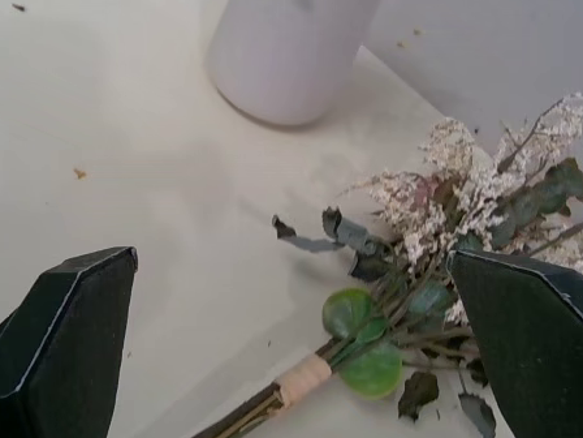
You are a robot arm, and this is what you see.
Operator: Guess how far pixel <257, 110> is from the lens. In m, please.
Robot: about 0.284 m
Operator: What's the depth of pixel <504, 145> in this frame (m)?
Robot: about 0.273 m
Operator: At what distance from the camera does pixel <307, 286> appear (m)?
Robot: about 0.271 m
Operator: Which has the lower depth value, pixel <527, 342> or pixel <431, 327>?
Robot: pixel <527, 342>
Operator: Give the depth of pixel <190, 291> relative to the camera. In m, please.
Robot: about 0.241 m
